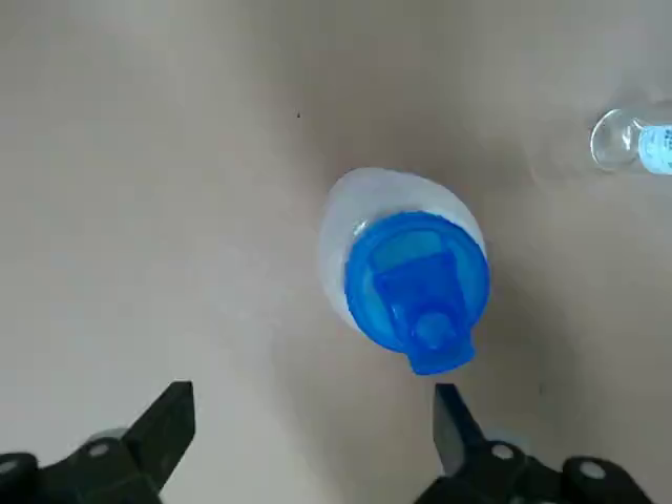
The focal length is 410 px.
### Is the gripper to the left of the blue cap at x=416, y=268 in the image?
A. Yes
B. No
A. Yes

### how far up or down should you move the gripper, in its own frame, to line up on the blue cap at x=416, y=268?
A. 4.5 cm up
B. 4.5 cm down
A. 4.5 cm up

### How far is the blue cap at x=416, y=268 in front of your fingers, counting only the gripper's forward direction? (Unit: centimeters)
1.5 cm

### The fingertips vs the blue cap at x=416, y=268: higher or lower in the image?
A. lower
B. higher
A. lower

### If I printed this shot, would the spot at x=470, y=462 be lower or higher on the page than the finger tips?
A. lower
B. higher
A. lower

